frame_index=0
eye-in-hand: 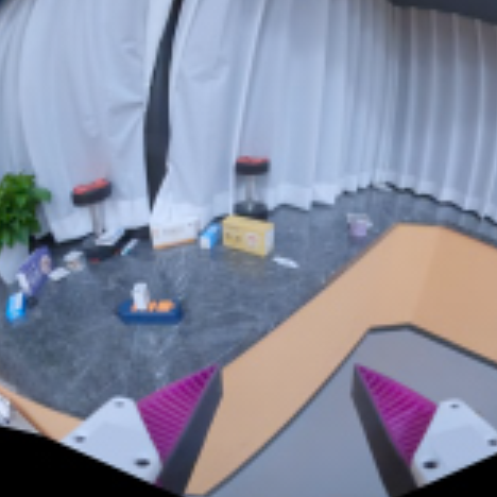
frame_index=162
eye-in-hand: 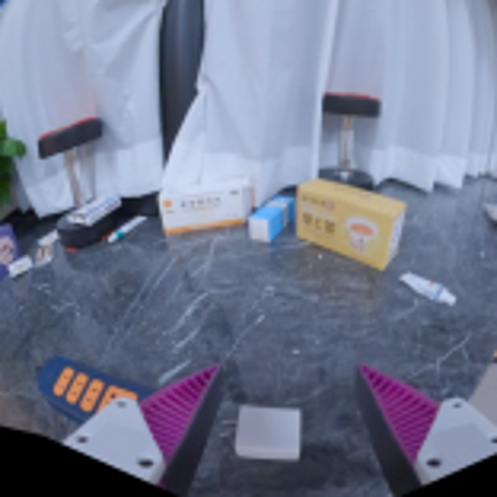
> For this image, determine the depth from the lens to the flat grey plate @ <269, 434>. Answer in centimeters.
18.5 cm.
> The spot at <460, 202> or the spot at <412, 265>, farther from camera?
The spot at <460, 202>.
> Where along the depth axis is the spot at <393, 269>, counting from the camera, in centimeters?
40.2 cm.
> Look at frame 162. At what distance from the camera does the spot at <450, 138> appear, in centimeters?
66.8 cm.
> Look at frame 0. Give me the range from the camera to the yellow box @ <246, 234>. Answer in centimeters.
95.0 cm.
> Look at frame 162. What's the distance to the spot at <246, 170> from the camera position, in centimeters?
56.3 cm.
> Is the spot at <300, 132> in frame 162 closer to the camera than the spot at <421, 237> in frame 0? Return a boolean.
True
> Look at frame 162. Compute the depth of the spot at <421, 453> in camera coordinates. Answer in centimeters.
5.7 cm.
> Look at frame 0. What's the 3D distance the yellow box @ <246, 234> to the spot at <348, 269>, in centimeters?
39.4 cm.
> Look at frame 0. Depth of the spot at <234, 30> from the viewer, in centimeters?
75.0 cm.
